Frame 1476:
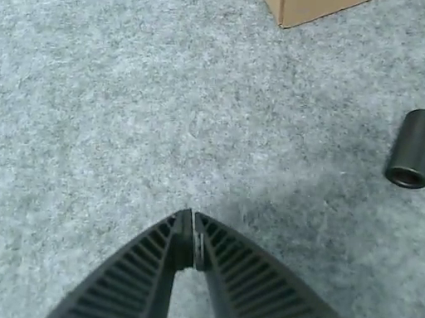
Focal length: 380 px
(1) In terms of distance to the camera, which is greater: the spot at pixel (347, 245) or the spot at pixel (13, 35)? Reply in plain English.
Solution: From the camera's viewpoint, the farther of the spot at pixel (347, 245) and the spot at pixel (13, 35) is the spot at pixel (13, 35).
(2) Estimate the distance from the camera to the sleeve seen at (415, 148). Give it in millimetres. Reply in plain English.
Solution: From the viewpoint of this photo, the sleeve seen at (415, 148) is 153 millimetres away.
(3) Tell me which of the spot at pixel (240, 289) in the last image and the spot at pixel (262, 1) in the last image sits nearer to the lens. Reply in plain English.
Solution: The spot at pixel (240, 289) in the last image and the spot at pixel (262, 1) in the last image differ in depth, and the closer of them is the spot at pixel (240, 289) in the last image.
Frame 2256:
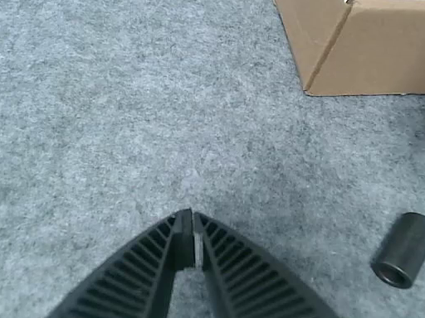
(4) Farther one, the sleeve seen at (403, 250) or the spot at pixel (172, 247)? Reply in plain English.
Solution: Comparing the spot at pixel (172, 247) and the sleeve seen at (403, 250), the more distant object is the sleeve seen at (403, 250).
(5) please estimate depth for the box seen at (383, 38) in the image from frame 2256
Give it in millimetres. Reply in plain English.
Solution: Relative to the camera, the box seen at (383, 38) in the image from frame 2256 sits at a depth of 173 millimetres.
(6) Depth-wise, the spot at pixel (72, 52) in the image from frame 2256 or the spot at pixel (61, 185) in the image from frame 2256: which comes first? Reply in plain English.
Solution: Between the spot at pixel (72, 52) in the image from frame 2256 and the spot at pixel (61, 185) in the image from frame 2256, the lens is nearest to the spot at pixel (61, 185) in the image from frame 2256.
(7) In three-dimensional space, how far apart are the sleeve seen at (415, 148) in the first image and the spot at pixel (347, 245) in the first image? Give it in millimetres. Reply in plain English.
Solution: The segment joining the sleeve seen at (415, 148) in the first image and the spot at pixel (347, 245) in the first image has a length of 48 millimetres.
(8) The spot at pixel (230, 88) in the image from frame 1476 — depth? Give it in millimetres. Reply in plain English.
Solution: The picture puts the spot at pixel (230, 88) in the image from frame 1476 at a depth of 184 millimetres.
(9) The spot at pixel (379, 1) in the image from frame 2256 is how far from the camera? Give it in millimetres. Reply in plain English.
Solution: The distance from the camera to the spot at pixel (379, 1) in the image from frame 2256 is 158 millimetres.
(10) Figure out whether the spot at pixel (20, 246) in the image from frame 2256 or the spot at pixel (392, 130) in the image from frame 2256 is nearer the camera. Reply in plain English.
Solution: Of the spot at pixel (392, 130) in the image from frame 2256 and the spot at pixel (20, 246) in the image from frame 2256, the shallower in depth is the spot at pixel (20, 246) in the image from frame 2256.
